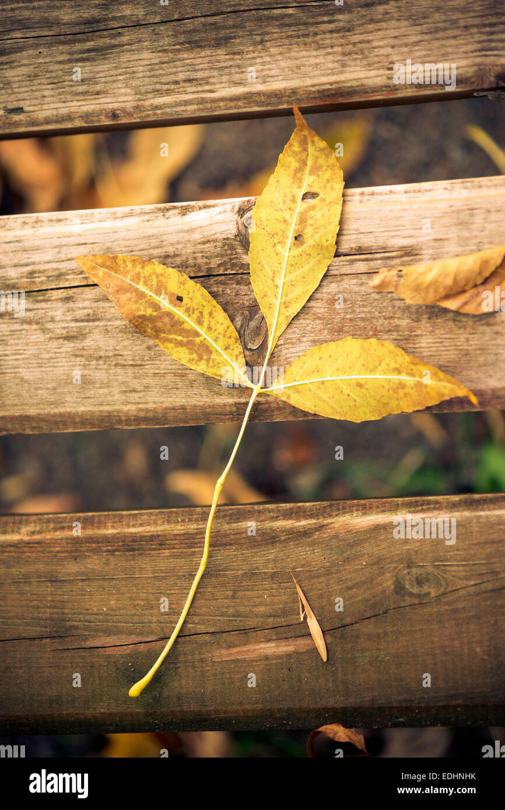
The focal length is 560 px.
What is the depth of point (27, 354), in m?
0.20
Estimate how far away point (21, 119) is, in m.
0.20
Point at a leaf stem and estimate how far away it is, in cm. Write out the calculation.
Location: (206, 548)
Edge pixels: (138, 696), (267, 358)
Apparent size = sqrt((267 - 138)^2 + (696 - 358)^2) = 362 px
True size ≈ 12.3 cm
Distance from the camera = focal length * true size / apparent size = 560 * 12.3 / 362 = 19.0 cm
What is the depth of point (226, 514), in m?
0.20
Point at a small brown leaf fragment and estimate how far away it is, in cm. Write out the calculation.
Location: (311, 622)
Edge pixels: (290, 571), (326, 659)
Apparent size = sqrt((326 - 290)^2 + (659 - 571)^2) = 95 px
True size ≈ 3.3 cm
Distance from the camera = focal length * true size / apparent size = 560 * 3.3 / 95 = 19.5 cm
